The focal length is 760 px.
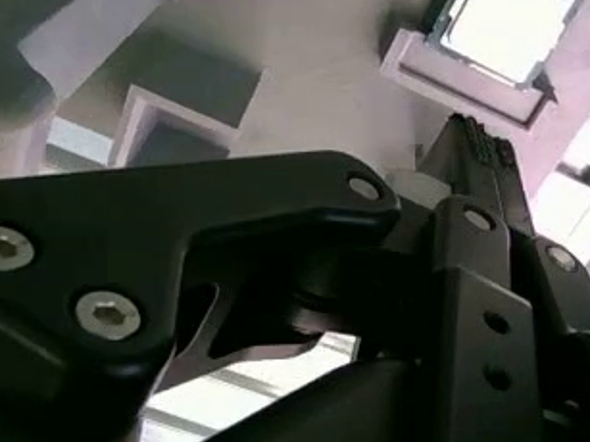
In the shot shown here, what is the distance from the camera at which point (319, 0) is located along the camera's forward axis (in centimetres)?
24.6

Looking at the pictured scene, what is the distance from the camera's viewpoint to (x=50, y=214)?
8.7 centimetres

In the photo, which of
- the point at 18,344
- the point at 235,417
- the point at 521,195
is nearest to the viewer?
the point at 18,344

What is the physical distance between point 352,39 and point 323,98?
24 millimetres

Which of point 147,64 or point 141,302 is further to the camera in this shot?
point 147,64

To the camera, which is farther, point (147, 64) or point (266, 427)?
point (147, 64)

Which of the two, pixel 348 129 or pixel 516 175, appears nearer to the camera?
pixel 516 175

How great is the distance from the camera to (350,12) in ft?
0.809

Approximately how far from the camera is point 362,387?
8.4cm

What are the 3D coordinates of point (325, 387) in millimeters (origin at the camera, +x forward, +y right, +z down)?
(83, 3, 18)

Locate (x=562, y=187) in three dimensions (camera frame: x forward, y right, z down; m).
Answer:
(0.277, 0.101, -0.013)

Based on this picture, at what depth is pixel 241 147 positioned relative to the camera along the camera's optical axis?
0.279 m

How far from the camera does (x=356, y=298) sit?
111mm

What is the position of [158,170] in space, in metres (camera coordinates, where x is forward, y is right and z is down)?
(0.101, -0.017, -0.007)

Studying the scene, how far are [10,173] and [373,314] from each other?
0.064 meters

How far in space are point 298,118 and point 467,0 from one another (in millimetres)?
74

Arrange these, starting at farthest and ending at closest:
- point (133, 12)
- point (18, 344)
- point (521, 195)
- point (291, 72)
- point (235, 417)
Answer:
point (235, 417), point (291, 72), point (133, 12), point (521, 195), point (18, 344)

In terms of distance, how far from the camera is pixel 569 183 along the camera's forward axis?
276 millimetres

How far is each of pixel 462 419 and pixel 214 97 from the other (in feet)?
0.596

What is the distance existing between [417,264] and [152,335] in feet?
0.155

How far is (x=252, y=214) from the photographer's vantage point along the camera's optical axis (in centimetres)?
10.0

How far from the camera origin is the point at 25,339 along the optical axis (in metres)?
0.073

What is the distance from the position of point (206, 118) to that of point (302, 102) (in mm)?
47
